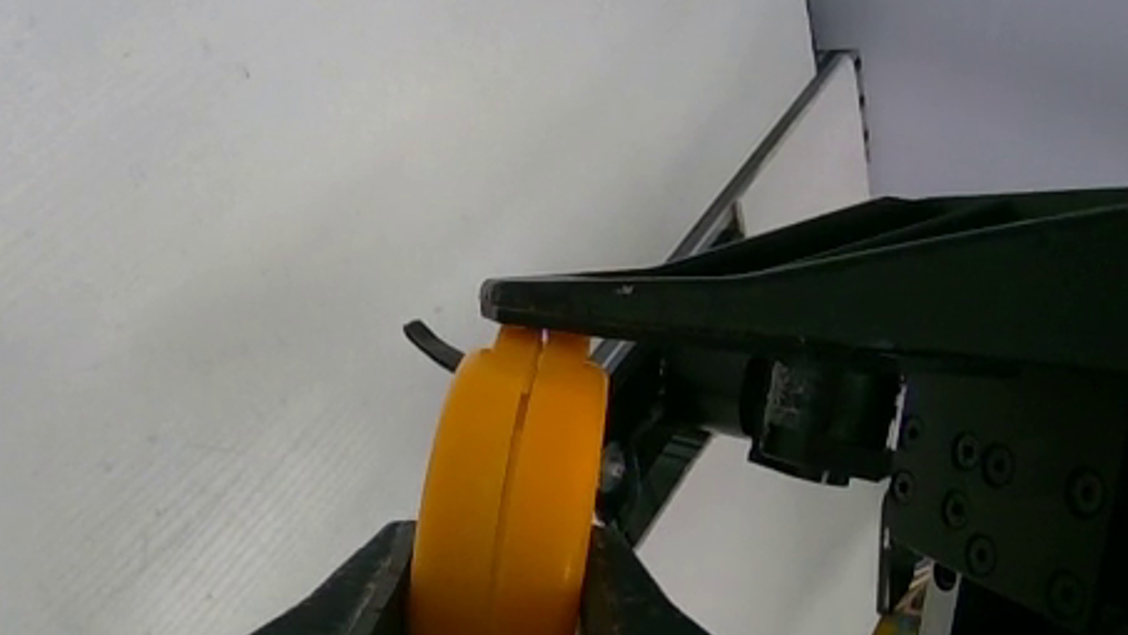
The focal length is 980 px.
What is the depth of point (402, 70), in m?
0.375
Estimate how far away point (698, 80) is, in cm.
54.1
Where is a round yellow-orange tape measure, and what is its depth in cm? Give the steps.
Pixel: (516, 461)
Endpoints: (420, 526), (587, 551)
Size in pixels = sqrt((587 - 420)**2 + (551 - 526)**2) = 169 px
Actual size ~ 2.1 cm
Depth = focal length * actual size / size in pixels = 980 * 2.1 / 169 = 12.2 cm
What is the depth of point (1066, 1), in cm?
59.3
